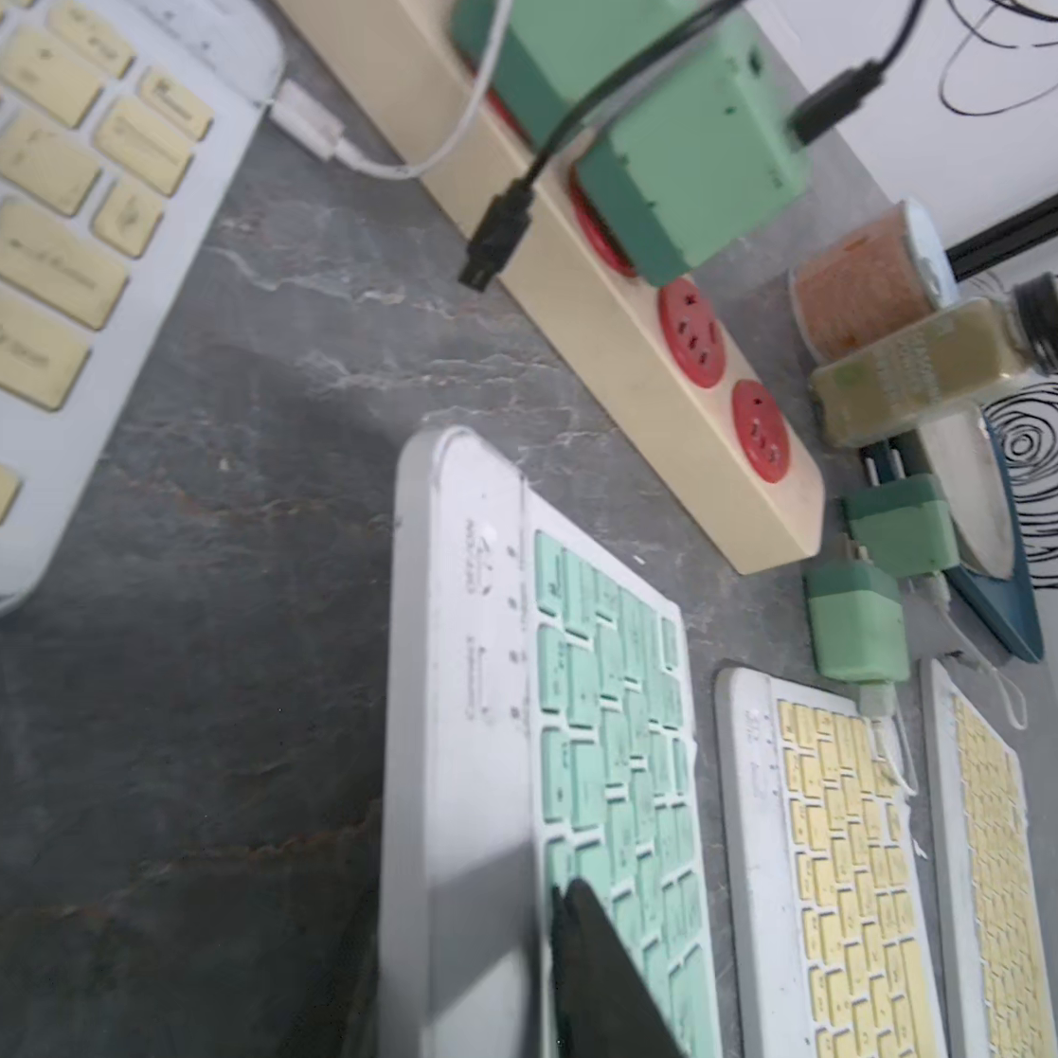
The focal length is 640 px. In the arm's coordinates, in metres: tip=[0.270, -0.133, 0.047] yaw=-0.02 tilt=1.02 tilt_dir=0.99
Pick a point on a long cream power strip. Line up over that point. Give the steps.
Long cream power strip: at (370, 14)
Where the gripper would land: (348, 871)
Error right in the picture ≈ -0.020 m, ignoring height (the point only appears right of the landing spot because of the viewpoint)
Error up in the picture ≈ 0.184 m
Picture right, in the arm's axes = (cos(yaw), sin(yaw)) = (cos(-0.02), sin(-0.02)) = (1.000, -0.020)
Picture up, in the arm's axes = (-sin(yaw), cos(yaw)) = (0.020, 1.000)
Move = error right · picture right + error up · picture up = -0.020 · (1.000, -0.020) + 0.184 · (0.020, 1.000) = (-0.016, 0.184) m
Goal = tip + move = (0.270, -0.133) + (-0.016, 0.184) = (0.254, 0.051) m
Distance to move = √((-0.016)² + 0.184²) = 0.185 m
Lined up before the move (within 0.02 m)? 0.185 ≥ 0.02, so no
